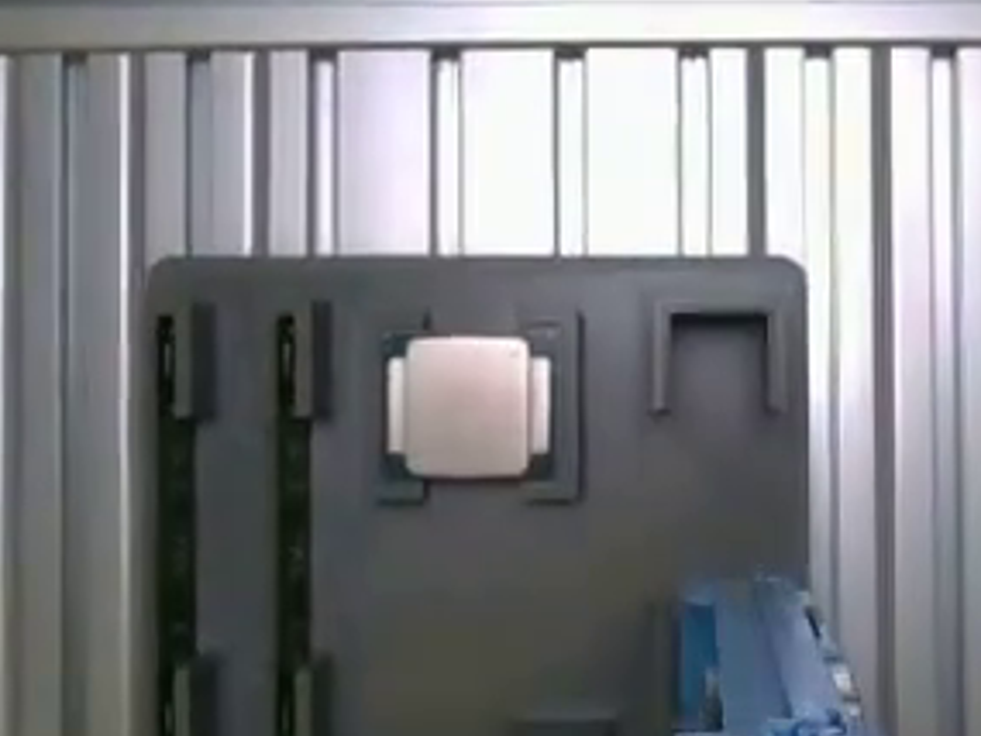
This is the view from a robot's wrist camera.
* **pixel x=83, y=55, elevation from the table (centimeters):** 0.0
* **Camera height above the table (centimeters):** 42.8
